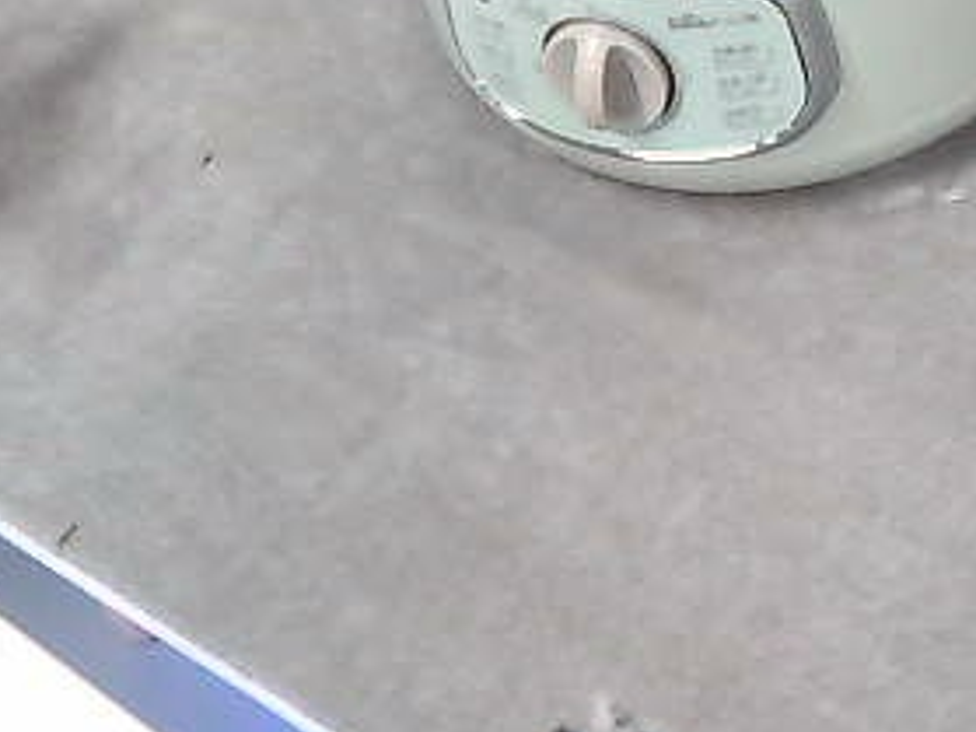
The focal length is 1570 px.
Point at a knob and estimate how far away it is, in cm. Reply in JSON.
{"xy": [606, 71], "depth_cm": 44.1}
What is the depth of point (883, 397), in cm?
47.7
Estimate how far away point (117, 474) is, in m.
0.53
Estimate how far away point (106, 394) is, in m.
0.55
